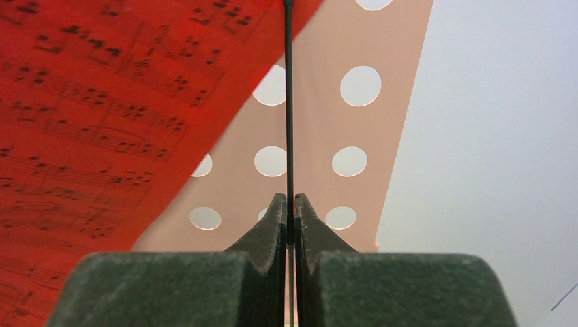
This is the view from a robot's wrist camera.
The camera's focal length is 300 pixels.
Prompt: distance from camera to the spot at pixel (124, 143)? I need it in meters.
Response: 0.148 m.

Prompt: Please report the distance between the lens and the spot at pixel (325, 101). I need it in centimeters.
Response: 14.5 cm.

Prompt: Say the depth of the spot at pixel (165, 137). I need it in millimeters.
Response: 150 mm.

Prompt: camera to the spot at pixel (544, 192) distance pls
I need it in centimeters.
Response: 43.3 cm.

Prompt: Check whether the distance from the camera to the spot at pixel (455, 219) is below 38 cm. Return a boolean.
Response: False

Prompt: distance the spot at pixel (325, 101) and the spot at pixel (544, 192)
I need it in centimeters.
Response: 46.2 cm.

